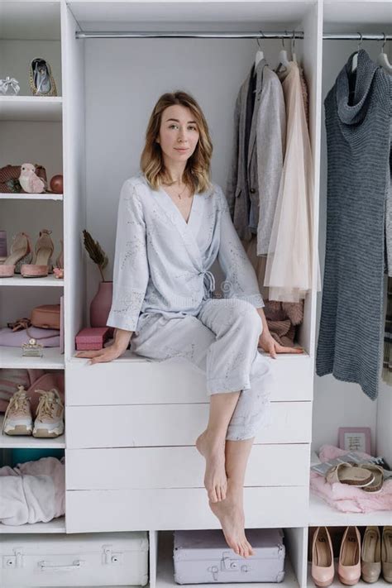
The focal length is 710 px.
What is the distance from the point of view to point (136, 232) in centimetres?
233

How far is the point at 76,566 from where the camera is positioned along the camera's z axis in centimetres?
240

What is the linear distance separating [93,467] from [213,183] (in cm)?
109

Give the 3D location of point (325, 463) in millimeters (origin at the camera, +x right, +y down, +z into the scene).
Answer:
(493, 646, 2703)

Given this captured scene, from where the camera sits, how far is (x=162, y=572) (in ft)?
8.29

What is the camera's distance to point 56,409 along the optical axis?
2.46 meters

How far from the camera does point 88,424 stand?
7.59 ft

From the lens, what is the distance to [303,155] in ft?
7.54

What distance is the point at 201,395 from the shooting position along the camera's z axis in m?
2.30

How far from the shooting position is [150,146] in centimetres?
241

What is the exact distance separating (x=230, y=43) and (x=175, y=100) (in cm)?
47

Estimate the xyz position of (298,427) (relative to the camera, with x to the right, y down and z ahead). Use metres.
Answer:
(0.34, 0.44, 2.34)

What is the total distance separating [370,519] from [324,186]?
4.12ft

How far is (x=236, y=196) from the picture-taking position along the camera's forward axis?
260cm

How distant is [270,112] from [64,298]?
0.92 m

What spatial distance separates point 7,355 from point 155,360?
538 millimetres

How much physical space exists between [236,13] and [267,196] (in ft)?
2.00

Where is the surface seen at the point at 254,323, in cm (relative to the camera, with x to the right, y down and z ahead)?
(18, 9, 214)
